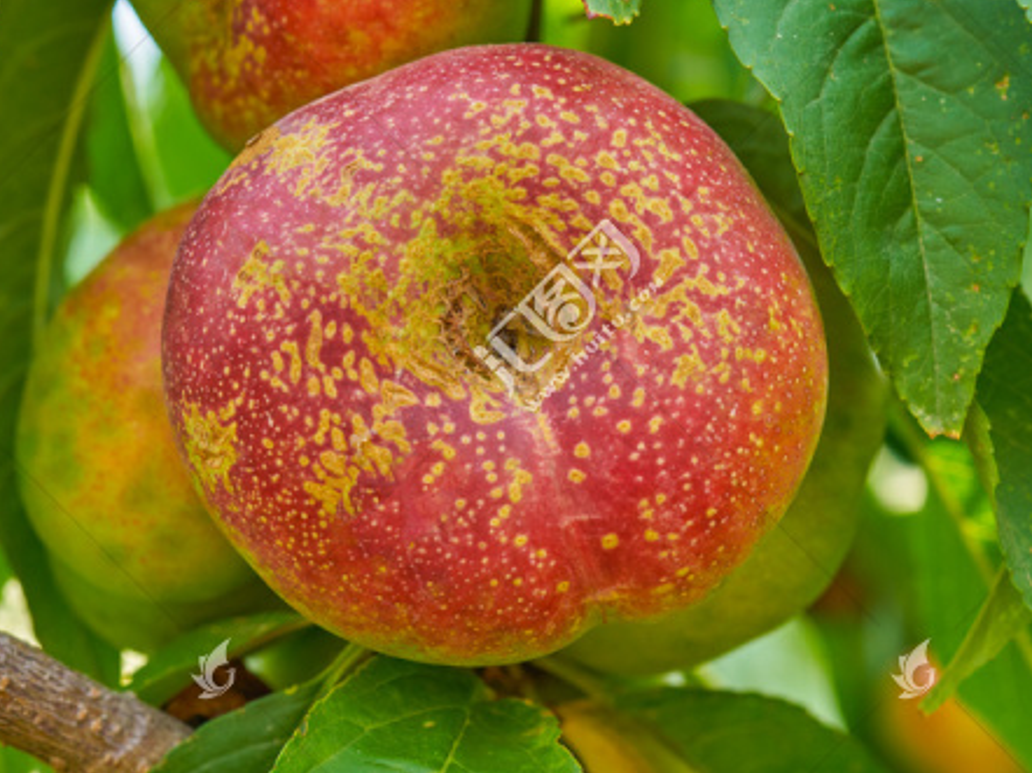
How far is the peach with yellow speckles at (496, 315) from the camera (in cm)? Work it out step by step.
Opposite edges: (162, 352), (825, 352)
True span ≈ 6.8 cm
Apparent span = 825 − 162 = 663 px
Focal length ≈ 6500 px
Depth = focal length × true span ÷ apparent span = 6500 × 6.8 ÷ 663 = 66.7 cm
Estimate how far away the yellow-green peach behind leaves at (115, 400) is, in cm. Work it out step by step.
Opposite edges: (98, 264), (171, 639)
True span ≈ 4.2 cm
Apparent span = √((171 − 98)² + (639 − 264)²) = 382 px
Depth = focal length × true span ÷ apparent span = 6500 × 4.2 ÷ 382 = 71.5 cm
